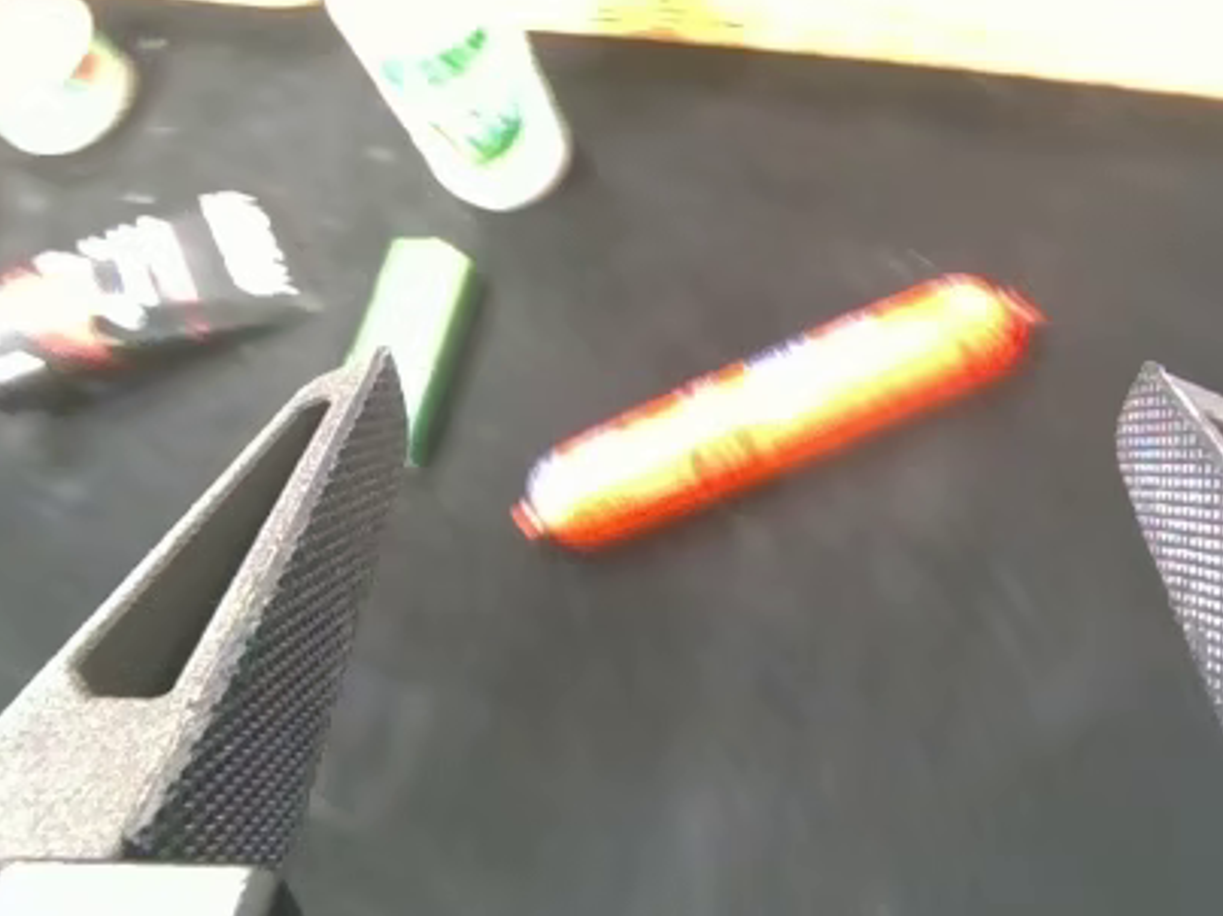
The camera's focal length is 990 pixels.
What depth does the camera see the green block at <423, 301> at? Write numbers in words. Fourteen inches.
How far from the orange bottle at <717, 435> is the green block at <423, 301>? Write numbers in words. Five inches.
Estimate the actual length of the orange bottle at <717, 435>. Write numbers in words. Eight inches.
